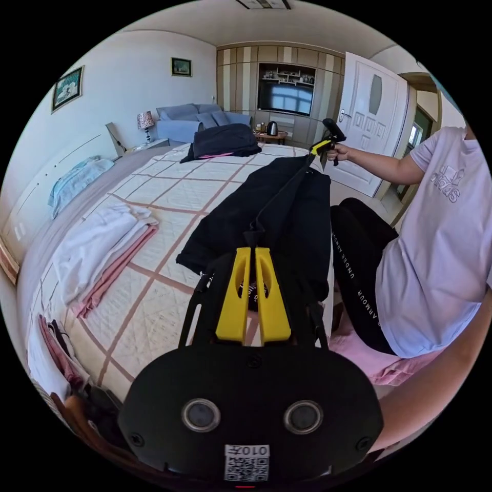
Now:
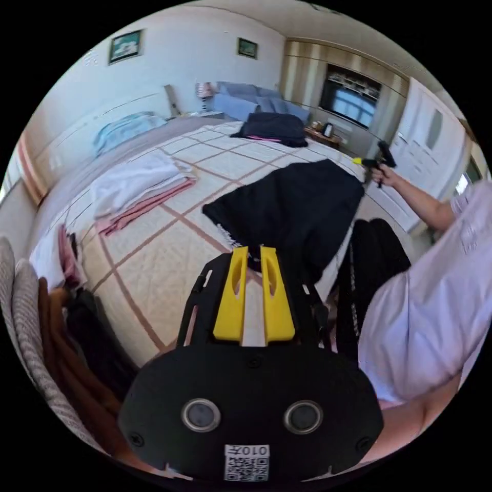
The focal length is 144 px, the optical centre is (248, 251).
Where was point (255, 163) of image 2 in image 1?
[215, 184]
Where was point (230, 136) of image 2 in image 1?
[181, 162]
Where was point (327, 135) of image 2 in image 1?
[273, 133]
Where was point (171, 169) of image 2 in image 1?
[128, 219]
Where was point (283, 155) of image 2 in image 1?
[240, 167]
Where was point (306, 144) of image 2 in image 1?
[259, 149]
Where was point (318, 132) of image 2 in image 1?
[263, 134]
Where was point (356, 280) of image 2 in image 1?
[352, 267]
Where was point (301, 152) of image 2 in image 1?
[257, 159]
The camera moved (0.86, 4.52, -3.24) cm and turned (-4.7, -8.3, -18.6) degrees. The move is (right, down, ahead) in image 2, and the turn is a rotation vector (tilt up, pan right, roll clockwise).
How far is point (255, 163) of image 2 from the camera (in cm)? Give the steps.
Match in image 1: (215, 184)
Lens distortion: too large to triangulate
Depth by eye ≈ 43.1 cm
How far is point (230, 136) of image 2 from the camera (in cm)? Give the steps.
Match in image 1: (181, 162)
Lens distortion: too large to triangulate
Depth by eye ≈ 60.2 cm
